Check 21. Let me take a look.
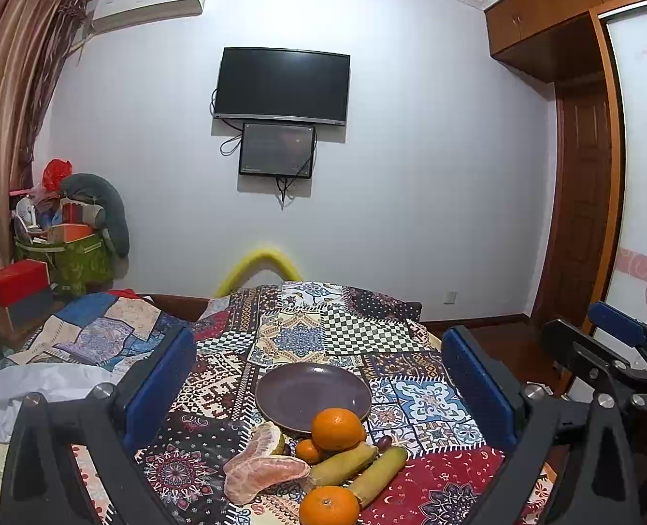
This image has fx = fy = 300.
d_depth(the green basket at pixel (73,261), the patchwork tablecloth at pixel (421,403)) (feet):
2.1
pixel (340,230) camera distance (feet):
5.6
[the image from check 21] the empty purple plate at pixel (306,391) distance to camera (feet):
1.6
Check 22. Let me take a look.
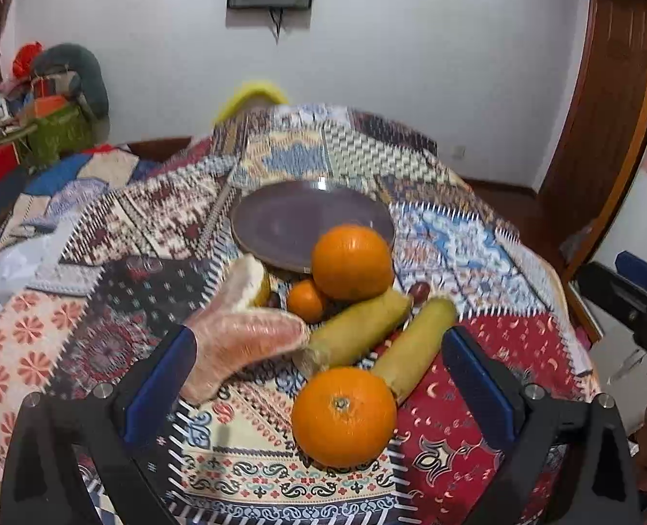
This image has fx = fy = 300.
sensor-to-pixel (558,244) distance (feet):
4.9
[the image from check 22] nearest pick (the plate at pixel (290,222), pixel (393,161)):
plate at pixel (290,222)
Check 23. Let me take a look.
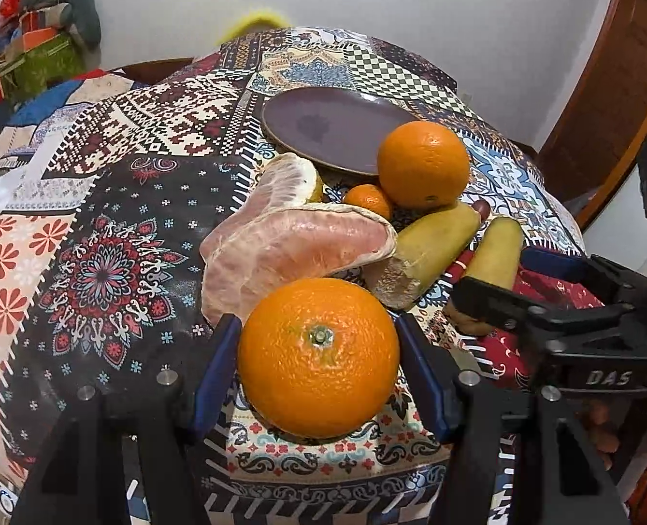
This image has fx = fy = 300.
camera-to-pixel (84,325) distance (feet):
0.4
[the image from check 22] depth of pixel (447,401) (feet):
0.6
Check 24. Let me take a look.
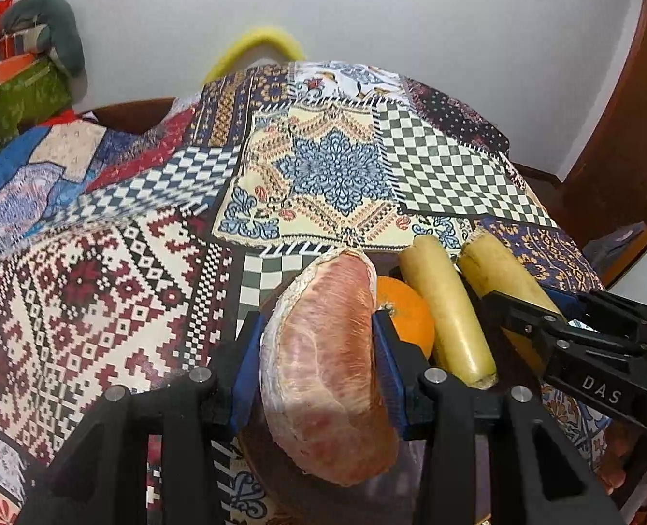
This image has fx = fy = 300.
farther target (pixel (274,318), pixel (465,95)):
pixel (465,95)
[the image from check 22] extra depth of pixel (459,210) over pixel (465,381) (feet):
1.1
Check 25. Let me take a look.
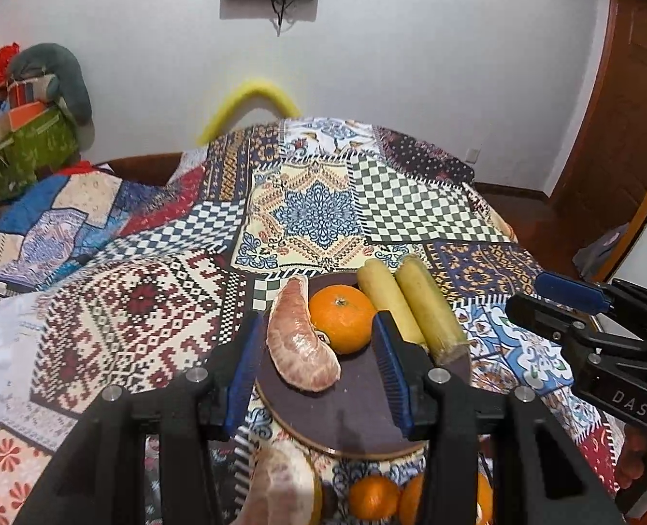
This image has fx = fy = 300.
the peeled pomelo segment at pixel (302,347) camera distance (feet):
0.7
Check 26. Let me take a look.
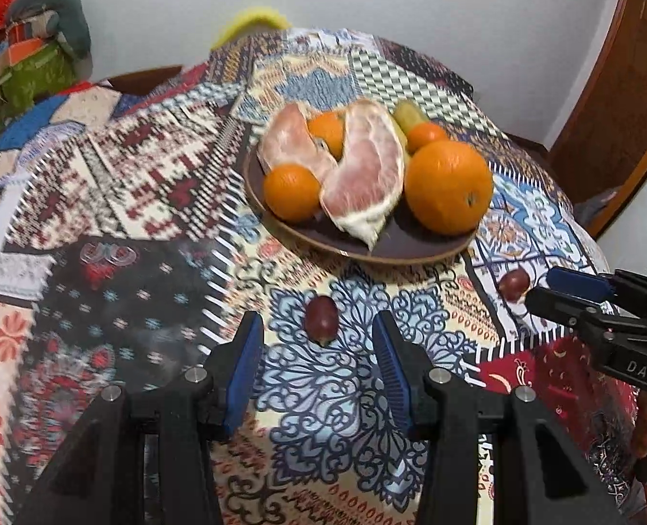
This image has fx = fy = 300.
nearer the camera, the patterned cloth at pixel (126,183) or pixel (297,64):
patterned cloth at pixel (126,183)
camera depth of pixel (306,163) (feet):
0.6
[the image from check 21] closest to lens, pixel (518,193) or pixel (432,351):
pixel (432,351)
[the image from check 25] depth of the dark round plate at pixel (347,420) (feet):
0.7
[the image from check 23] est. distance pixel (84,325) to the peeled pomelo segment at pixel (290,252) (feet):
0.4
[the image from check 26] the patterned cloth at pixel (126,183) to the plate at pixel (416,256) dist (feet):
0.7
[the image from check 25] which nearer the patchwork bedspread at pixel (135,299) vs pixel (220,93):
patchwork bedspread at pixel (135,299)
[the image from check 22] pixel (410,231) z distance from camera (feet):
1.2
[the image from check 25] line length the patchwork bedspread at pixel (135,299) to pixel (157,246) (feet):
0.4
